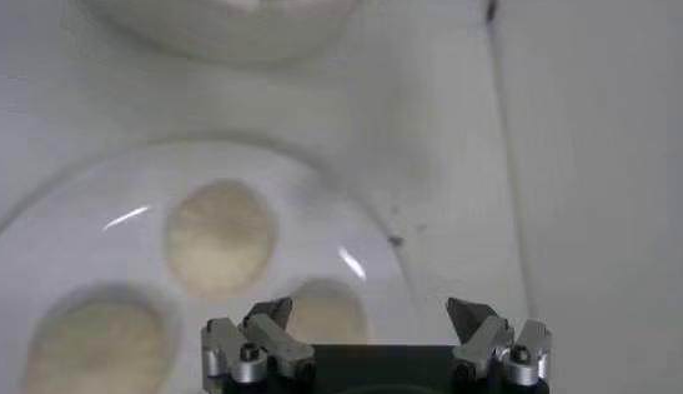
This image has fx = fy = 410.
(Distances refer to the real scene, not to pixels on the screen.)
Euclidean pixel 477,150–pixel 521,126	0.062 metres
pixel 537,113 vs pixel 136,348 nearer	Pixel 136,348
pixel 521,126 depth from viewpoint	0.424 metres
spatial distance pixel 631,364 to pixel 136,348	0.441 metres
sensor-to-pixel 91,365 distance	0.278 metres
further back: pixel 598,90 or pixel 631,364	Pixel 598,90
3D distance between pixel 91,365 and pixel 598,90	0.545 metres
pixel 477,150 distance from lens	0.405 metres
